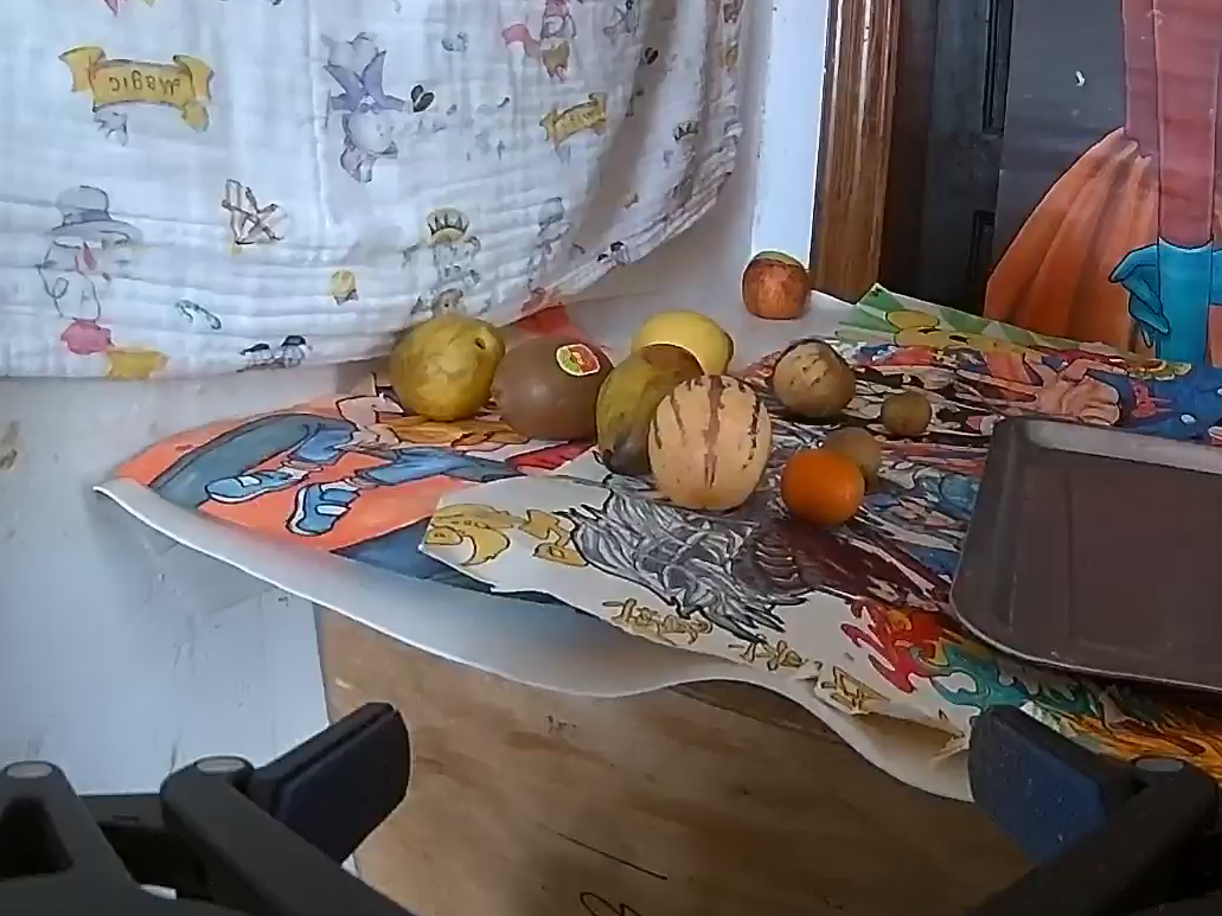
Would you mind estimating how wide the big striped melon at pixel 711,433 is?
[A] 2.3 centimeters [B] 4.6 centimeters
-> B
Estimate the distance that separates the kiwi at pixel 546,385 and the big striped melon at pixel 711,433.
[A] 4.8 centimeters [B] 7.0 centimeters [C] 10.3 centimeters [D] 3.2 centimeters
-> C
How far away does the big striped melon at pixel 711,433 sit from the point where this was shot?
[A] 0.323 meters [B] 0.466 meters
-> A
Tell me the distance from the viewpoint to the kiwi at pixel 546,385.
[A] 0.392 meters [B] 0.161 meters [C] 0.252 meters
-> A
